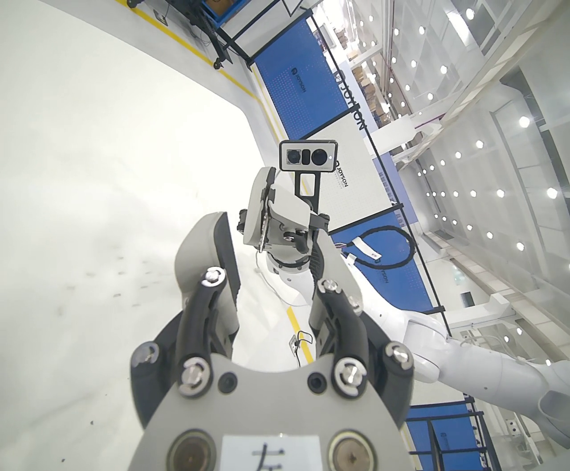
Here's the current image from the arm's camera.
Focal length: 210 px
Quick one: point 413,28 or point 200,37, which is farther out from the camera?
point 413,28
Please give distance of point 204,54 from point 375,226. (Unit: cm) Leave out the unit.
278
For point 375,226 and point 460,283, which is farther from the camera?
point 460,283
